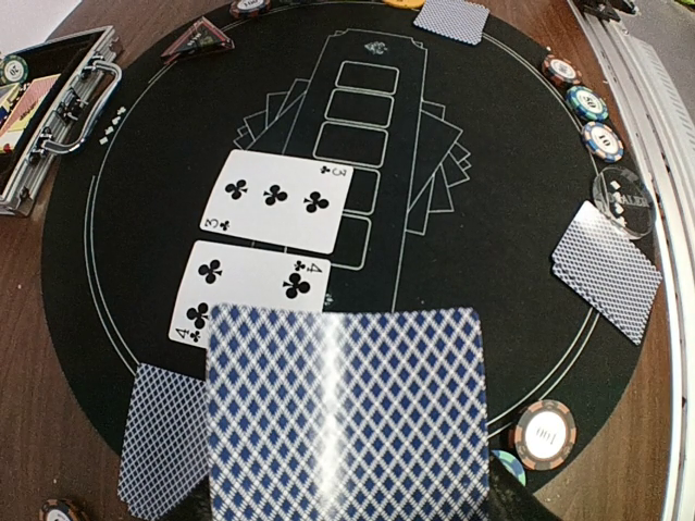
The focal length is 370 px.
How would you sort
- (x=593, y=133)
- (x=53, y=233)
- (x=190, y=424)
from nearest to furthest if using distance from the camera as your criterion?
(x=190, y=424)
(x=53, y=233)
(x=593, y=133)

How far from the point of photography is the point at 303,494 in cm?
5.9

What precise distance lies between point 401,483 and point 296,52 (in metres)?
0.31

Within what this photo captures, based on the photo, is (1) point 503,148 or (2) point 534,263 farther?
(1) point 503,148

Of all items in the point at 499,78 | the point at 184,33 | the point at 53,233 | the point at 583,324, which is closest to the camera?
the point at 583,324

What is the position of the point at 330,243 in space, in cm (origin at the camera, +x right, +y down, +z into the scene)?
(-1.0, -1.0, 21.0)

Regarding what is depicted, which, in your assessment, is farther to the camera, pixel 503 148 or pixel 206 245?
pixel 503 148

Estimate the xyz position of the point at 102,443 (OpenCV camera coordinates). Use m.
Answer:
(-0.149, 0.108, 0.168)

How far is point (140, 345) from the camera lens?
0.19 meters

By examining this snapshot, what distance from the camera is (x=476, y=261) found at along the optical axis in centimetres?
20.7

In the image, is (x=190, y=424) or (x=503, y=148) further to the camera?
(x=503, y=148)

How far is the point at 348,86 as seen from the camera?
25.8 cm

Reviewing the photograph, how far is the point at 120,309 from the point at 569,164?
32.5 centimetres

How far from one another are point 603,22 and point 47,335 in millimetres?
671

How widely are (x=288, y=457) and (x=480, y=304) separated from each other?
162mm

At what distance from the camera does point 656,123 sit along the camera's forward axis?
0.861ft

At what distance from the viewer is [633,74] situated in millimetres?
290

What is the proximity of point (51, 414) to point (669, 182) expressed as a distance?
52.1cm

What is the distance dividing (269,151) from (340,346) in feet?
0.64

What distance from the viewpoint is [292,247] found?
21.0cm

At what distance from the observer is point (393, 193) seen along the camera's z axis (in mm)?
223

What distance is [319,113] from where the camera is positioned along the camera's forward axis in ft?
0.81

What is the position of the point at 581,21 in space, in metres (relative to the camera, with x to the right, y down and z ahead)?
(0.289, -0.303, 0.326)
